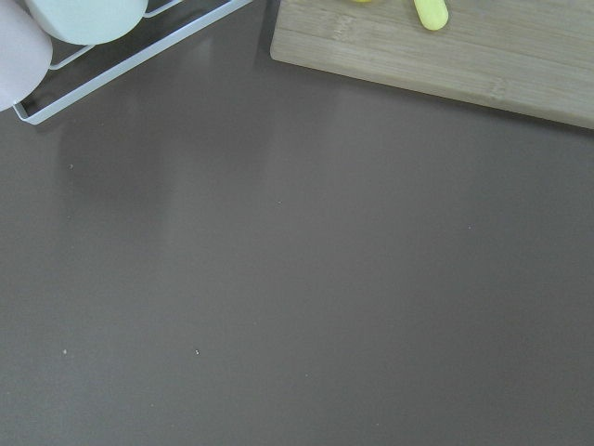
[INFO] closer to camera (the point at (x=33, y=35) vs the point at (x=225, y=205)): point at (x=33, y=35)
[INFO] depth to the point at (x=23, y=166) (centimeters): 35.9
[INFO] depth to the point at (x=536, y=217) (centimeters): 35.9
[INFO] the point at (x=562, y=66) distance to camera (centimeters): 34.8
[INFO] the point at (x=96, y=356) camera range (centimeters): 35.6
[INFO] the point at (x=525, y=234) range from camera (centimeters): 35.9
